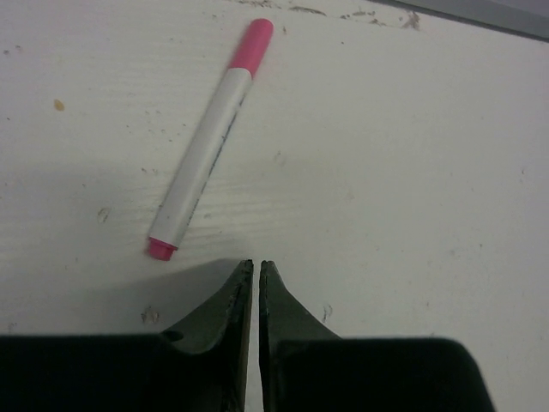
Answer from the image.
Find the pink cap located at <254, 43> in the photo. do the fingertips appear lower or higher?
lower
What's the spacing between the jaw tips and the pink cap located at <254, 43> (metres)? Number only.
0.104
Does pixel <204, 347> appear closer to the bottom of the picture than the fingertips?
yes
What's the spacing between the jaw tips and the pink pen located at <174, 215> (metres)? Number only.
0.043
